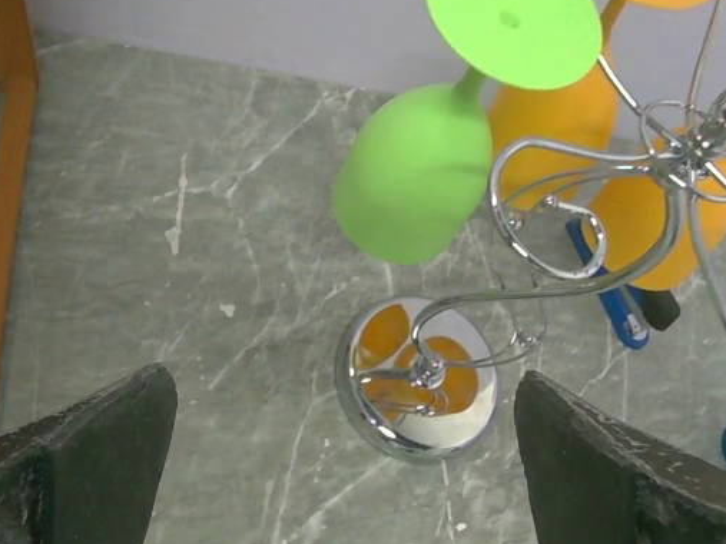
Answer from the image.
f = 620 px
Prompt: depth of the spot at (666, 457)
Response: 0.089 meters

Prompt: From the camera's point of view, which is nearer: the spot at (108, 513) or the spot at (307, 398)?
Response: the spot at (108, 513)

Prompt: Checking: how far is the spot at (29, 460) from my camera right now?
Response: 0.086 meters

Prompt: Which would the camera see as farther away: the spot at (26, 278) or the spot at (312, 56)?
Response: the spot at (312, 56)

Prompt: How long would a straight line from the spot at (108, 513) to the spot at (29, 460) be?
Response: 0.028 meters

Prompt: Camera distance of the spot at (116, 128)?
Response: 0.557 meters

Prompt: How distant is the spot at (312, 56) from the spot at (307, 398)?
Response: 0.351 meters

